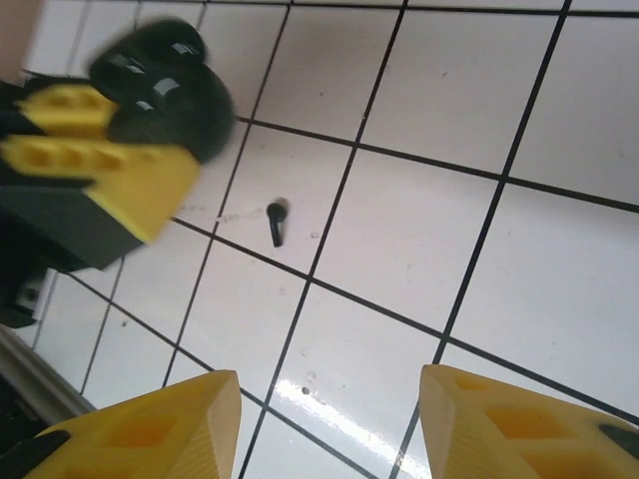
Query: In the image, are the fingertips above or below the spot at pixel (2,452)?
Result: Above.
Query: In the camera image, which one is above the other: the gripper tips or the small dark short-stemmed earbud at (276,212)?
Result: The small dark short-stemmed earbud at (276,212).
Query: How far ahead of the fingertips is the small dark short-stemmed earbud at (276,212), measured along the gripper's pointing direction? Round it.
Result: ~21 cm.
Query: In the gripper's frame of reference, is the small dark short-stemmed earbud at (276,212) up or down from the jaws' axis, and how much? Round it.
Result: 4 cm down.
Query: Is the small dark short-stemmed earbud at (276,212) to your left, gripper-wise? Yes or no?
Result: Yes.
